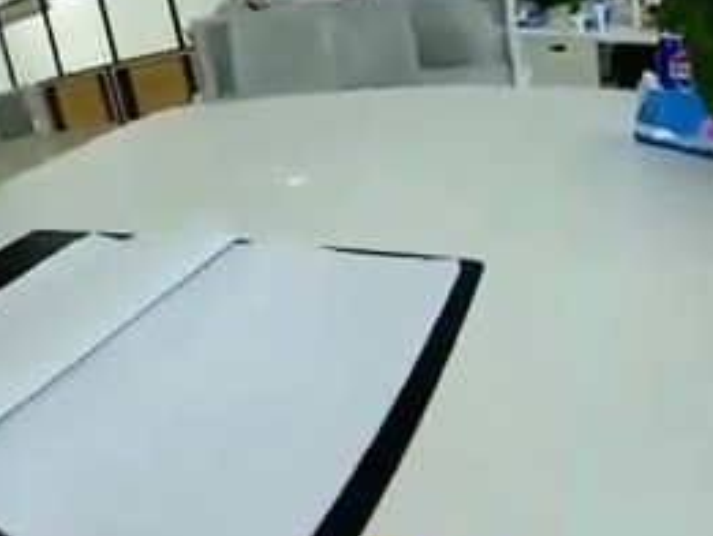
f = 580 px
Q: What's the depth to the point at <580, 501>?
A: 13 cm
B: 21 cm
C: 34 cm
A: B: 21 cm
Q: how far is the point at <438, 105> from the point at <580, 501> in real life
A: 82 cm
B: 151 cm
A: A: 82 cm
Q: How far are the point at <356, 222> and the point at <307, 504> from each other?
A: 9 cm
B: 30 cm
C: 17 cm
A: B: 30 cm
